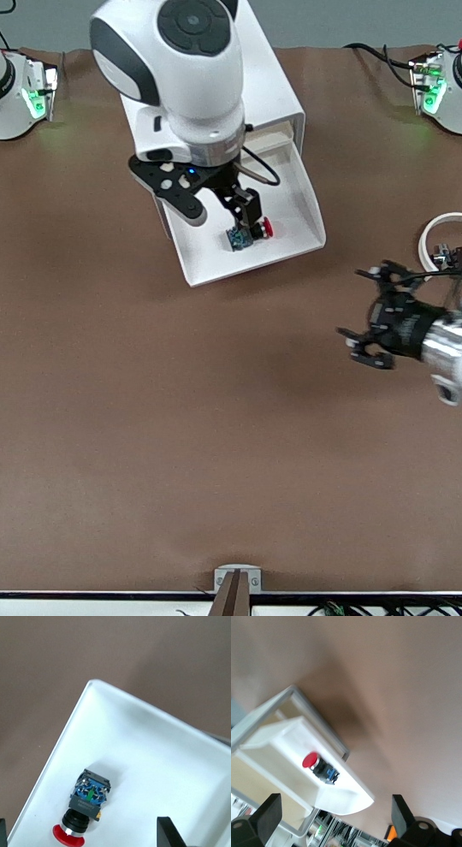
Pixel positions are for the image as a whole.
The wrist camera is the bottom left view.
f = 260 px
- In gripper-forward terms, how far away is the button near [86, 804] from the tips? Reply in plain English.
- 109 mm.
